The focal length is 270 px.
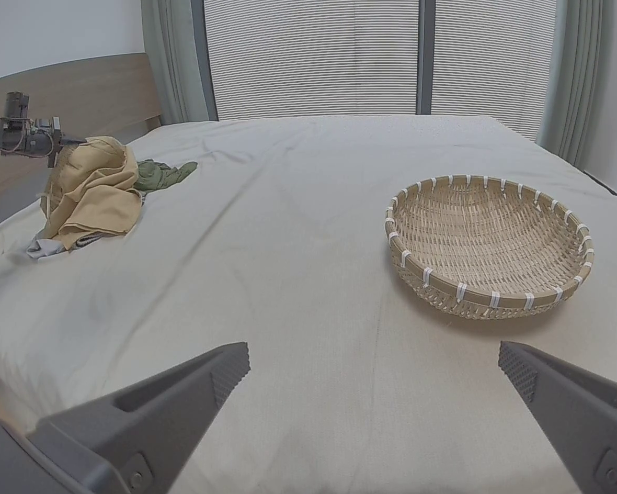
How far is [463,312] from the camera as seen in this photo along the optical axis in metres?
0.243

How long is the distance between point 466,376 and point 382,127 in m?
1.012

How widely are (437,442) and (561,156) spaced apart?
6.155ft

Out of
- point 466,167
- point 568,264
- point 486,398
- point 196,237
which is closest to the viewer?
point 486,398

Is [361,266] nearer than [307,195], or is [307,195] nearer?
[361,266]

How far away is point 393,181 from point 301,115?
4.387 ft

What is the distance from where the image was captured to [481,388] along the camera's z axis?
0.686 feet

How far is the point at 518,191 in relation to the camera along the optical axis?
0.343 metres

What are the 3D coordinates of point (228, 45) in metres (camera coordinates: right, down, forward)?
(-0.594, -1.281, 1.508)

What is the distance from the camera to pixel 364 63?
1.398m

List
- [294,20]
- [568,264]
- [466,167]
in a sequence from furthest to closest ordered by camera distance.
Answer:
[294,20] > [466,167] > [568,264]

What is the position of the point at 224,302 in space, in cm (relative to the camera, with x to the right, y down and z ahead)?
(-11.3, 7.4, 36.4)

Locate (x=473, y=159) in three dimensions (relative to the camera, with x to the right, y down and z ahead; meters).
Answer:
(0.463, -0.244, 0.647)

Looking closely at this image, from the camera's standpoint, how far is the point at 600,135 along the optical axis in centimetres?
92.9

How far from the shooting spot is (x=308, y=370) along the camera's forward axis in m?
0.269

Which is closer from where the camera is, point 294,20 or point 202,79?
point 294,20

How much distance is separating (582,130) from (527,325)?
175.9 cm

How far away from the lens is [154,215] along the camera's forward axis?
599 mm

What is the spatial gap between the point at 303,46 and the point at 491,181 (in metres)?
1.576

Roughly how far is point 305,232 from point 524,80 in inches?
67.23

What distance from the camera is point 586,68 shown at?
2.585 ft

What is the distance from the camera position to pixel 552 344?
214 mm
